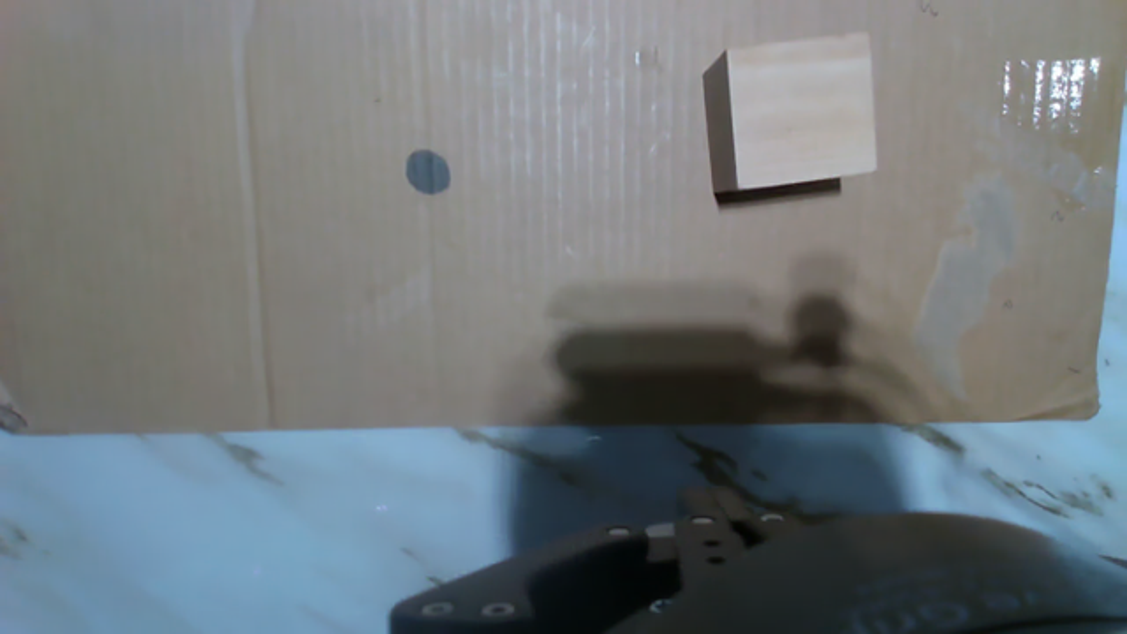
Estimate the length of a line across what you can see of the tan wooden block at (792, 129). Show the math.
Physical size: about 5.9 cm
Edges: (783, 42), (799, 182)
Size in pixels = sqrt((799 - 783)^2 + (182 - 42)^2) = 141 px
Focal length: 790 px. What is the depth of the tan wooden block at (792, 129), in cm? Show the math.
Distance from the camera = focal length * physical size / size in pixels = 790 * 5.9 / 141 = 33.1 cm
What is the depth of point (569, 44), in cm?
39.4
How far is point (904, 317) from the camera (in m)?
0.416
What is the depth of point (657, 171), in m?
0.404
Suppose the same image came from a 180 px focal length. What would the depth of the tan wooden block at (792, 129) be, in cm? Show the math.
Distance from the camera = focal length * physical size / size in pixels = 180 * 5.9 / 141 = 7.5 cm
